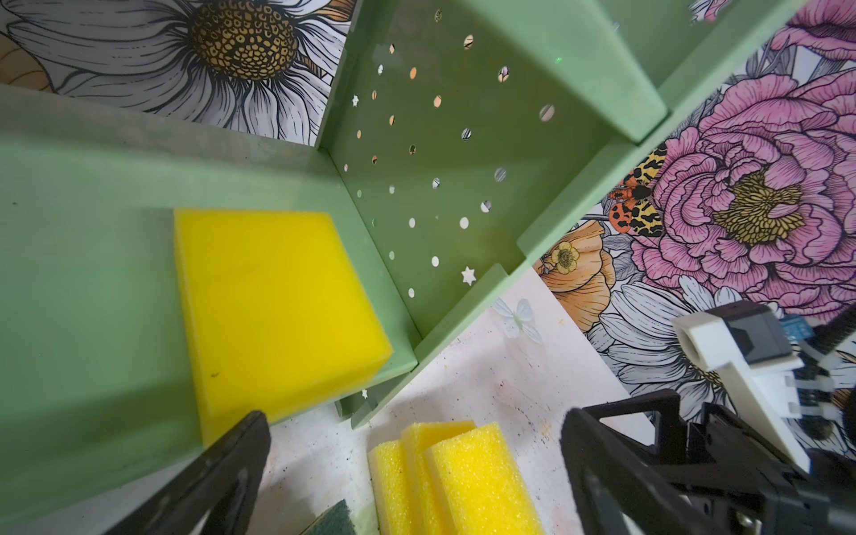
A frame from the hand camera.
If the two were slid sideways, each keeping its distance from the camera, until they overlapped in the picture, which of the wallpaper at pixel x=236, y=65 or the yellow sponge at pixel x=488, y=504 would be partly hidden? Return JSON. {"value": "the wallpaper"}
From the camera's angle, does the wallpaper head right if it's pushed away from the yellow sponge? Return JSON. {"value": "no"}
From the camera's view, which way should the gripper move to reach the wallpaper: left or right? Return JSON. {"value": "left"}
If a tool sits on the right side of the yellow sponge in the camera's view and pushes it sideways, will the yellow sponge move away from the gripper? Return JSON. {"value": "no"}
